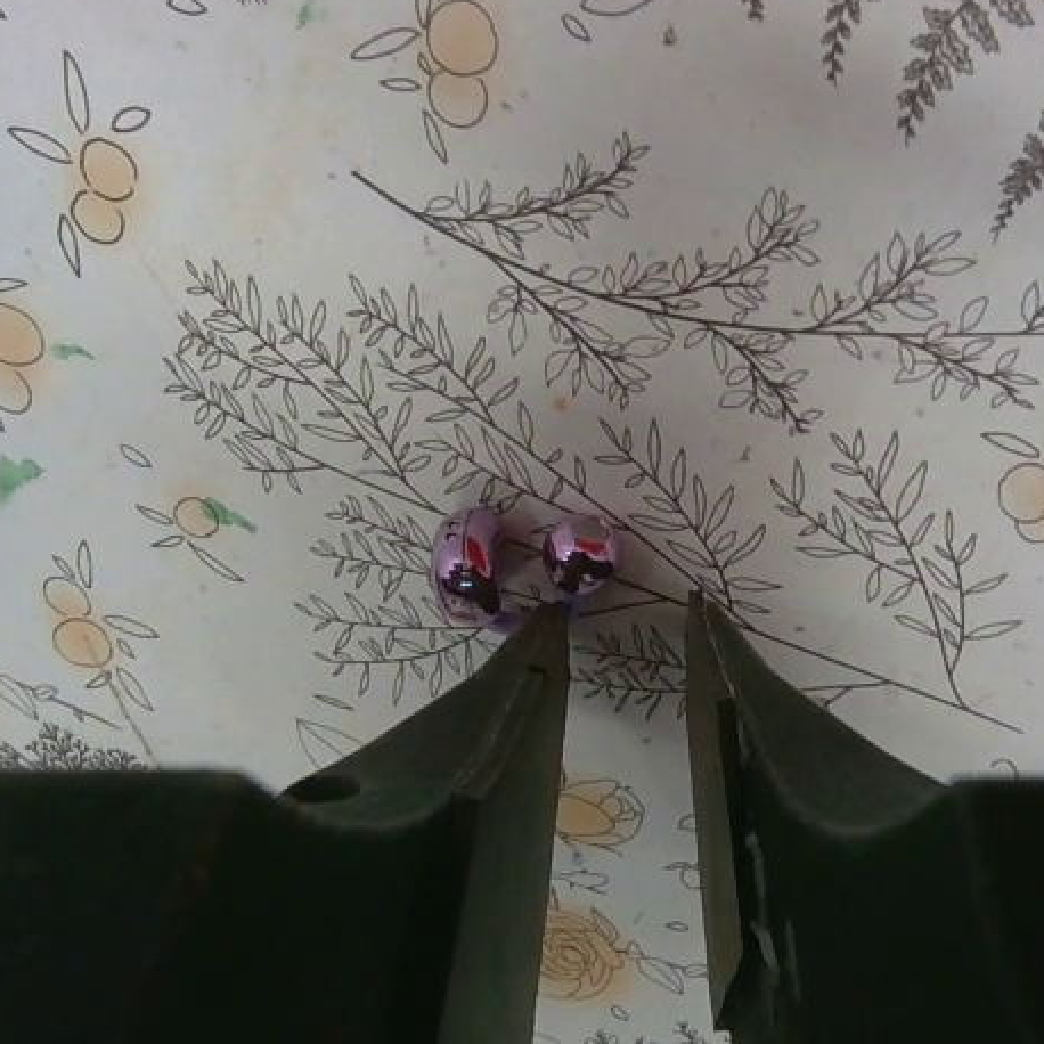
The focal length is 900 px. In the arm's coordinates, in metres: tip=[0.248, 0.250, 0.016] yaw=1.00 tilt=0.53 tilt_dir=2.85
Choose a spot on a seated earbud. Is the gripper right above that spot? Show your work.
Seated earbud: at (580, 548)
Spot straight below the gripper: (630, 610)
Error right in the picture: about -0.007 m
Error up in the picture: about 0.015 m
Picture right, in the arm's axes = (cos(yaw), sin(yaw)) = (cos(1.00), sin(1.00)) = (0.540, 0.841)
Picture up, in the arm's axes = (-sin(yaw), cos(yaw)) = (-0.841, 0.540)
Move = error right * picture right + error up * picture up = -0.007 * (0.540, 0.841) + 0.015 * (-0.841, 0.540) = (-0.016, 0.002) m
Goal = tip + move = (0.248, 0.250) + (-0.016, 0.002) = (0.232, 0.252) m
Distance to move = sqrt((-0.016)^2 + 0.002^2) = 0.016 m
Lined up (within 0.02 m)? 0.016 < 0.02, so yes
